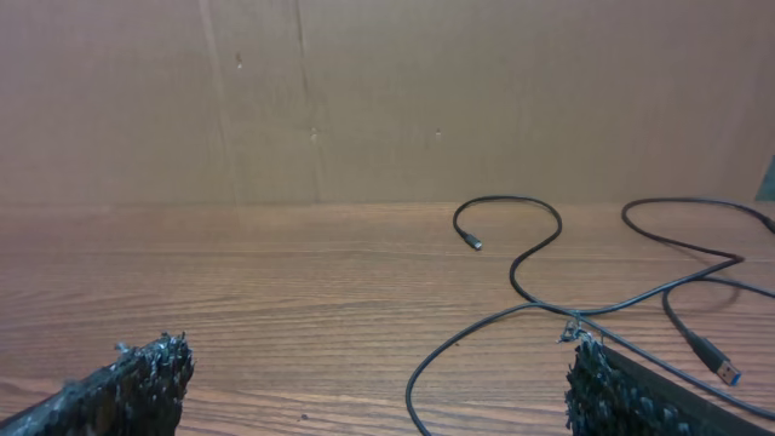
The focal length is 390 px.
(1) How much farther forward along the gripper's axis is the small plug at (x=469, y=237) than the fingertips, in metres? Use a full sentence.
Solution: The remaining forward travel before the fingers are even with the small plug at (x=469, y=237) is 0.384 metres.
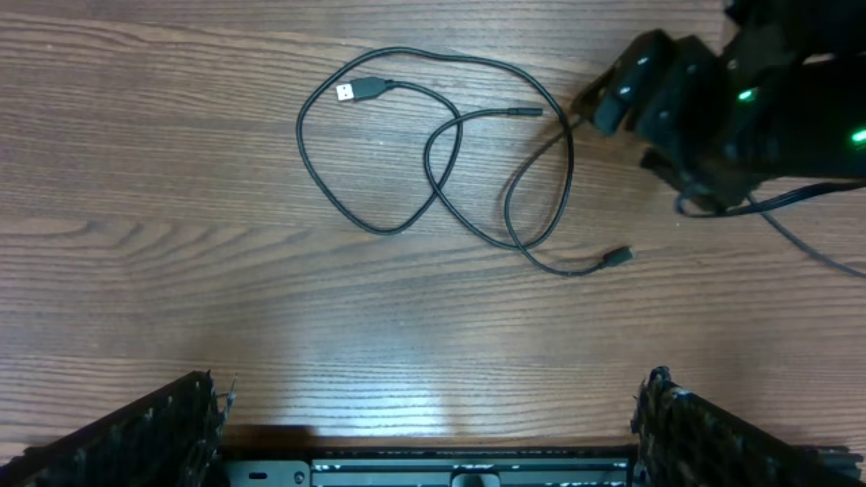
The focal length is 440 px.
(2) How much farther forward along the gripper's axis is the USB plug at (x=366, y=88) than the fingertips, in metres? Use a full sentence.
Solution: The remaining forward travel before the fingers are even with the USB plug at (x=366, y=88) is 0.316 metres.
